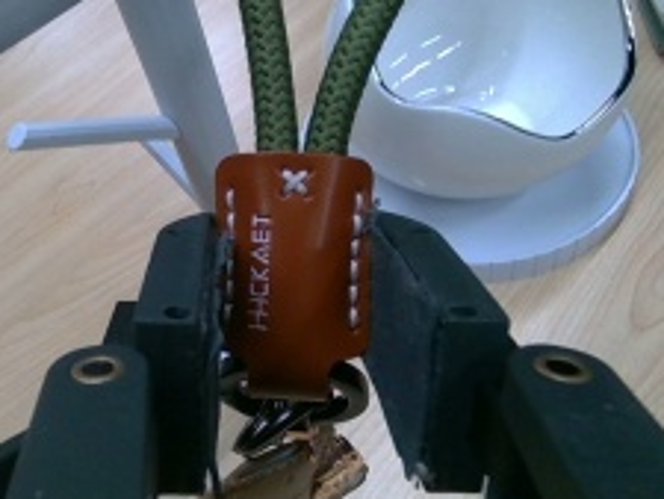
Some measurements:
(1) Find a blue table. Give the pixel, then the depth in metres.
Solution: I don't see a blue table.
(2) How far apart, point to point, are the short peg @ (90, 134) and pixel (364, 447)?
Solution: Approximately 0.168 meters.
